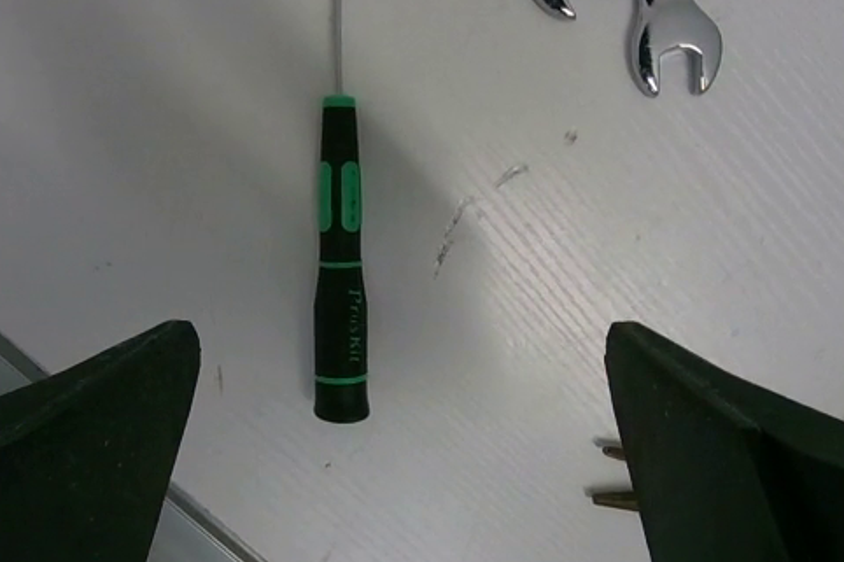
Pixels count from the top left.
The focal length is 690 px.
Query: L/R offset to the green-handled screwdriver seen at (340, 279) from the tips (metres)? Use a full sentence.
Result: To line the gripper up with the green-handled screwdriver seen at (340, 279), it needs to move 0.019 metres to the left.
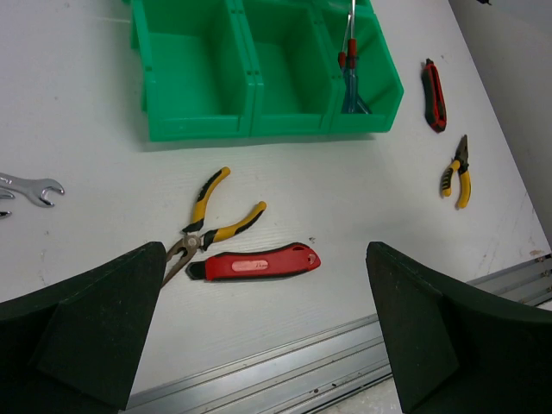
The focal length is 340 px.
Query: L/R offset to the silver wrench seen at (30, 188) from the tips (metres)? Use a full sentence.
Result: To line the gripper up with the silver wrench seen at (30, 188), it needs to move 0.239 metres to the left.
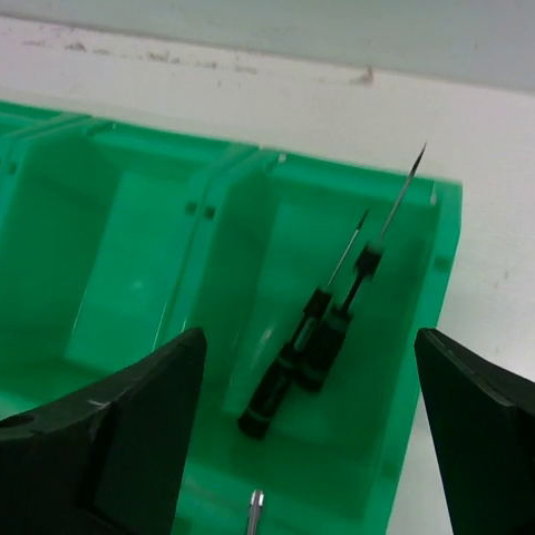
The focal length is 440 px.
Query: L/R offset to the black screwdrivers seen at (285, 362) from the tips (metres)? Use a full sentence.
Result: To line the gripper up with the black screwdrivers seen at (285, 362), it needs to move 0.015 metres to the left.
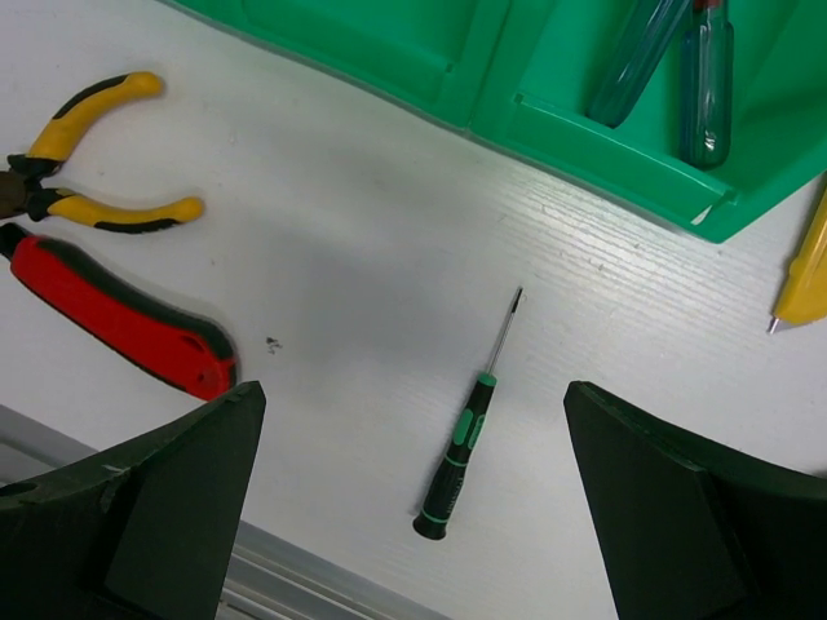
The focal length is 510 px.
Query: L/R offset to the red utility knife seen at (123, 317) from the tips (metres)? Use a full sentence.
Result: To line the gripper up with the red utility knife seen at (123, 317), it needs to move 0.153 metres to the left.
